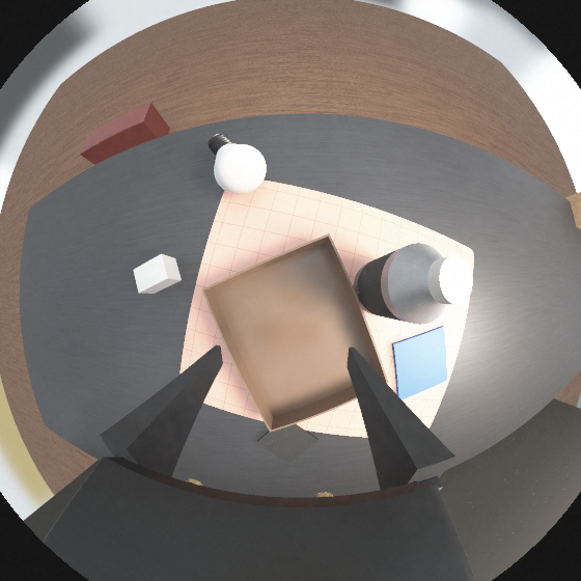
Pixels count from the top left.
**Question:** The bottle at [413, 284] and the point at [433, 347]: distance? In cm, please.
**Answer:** ~15.9 cm.

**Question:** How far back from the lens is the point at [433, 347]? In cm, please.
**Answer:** ~23.0 cm.

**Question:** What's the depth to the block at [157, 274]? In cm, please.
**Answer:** ~20.9 cm.

